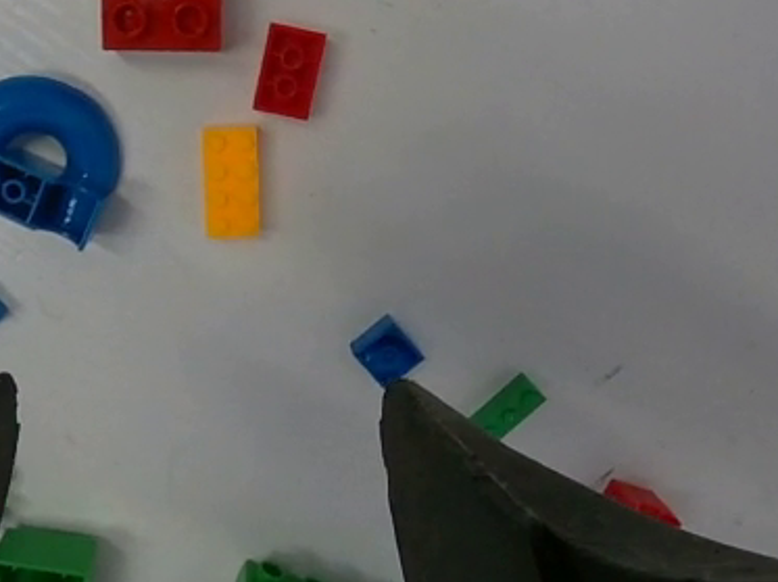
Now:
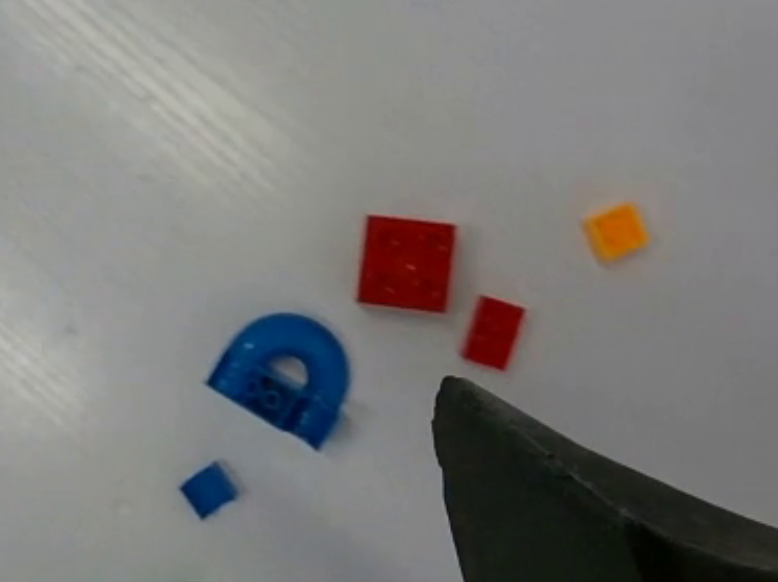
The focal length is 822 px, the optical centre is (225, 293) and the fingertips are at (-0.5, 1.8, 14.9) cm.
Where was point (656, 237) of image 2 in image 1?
out of view
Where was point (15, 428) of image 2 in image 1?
out of view
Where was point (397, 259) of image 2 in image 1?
out of view
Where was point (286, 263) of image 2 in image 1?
[7, 5]
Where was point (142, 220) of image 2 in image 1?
out of view
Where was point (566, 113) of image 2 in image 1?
out of view
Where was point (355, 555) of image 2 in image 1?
[158, 363]
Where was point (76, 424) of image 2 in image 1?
out of view
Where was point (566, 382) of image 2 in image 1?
[379, 126]
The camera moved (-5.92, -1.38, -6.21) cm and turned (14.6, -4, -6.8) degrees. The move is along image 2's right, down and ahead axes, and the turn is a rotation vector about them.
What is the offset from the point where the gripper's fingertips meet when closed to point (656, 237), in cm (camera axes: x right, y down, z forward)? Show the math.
Same point in image 1: out of view, so can't triangulate
Depth by eye ≈ 29.3 cm
Right of the camera = (x − centre x) × depth / focal length = (656 − 225) × 29.3 / 822 = 15.4 cm
Down from the camera = (y − centre y) × depth / focal length = (237 − 293) × 29.3 / 822 = -2.0 cm
From the fingertips = (right, down, depth) − fingertips = (15.4, -2.0, 29.3) − (-0.5, 1.8, 14.9) = (15.9, -3.8, 14.4) cm
Is that point where the fingertips would close? no
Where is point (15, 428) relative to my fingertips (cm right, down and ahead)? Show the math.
Same point in image 1: out of view, so can't triangulate
Depth by eye ≈ 32.6 cm
Right of the camera = (x − centre x) × depth / focal length = (15 − 225) × 32.6 / 822 = -8.3 cm
Down from the camera = (y − centre y) × depth / focal length = (428 − 293) × 32.6 / 822 = 5.4 cm
From the fingertips = (right, down, depth) − fingertips = (-8.3, 5.4, 32.6) − (-0.5, 1.8, 14.9) = (-7.8, 3.6, 17.7) cm
Is that point where the fingertips would close? no
